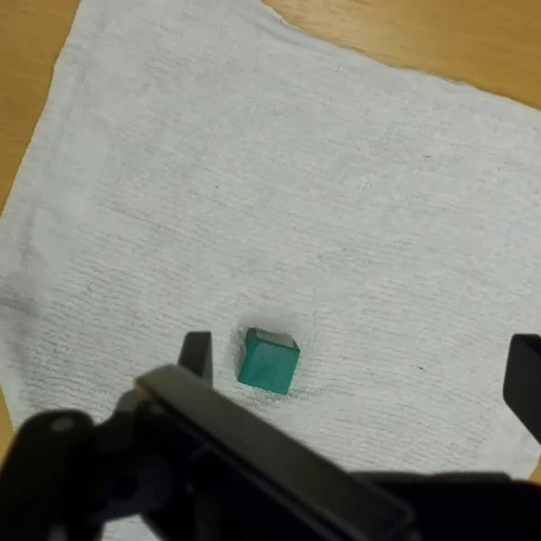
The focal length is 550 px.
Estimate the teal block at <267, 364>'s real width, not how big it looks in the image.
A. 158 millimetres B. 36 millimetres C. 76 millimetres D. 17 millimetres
B
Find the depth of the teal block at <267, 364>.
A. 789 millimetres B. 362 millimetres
B
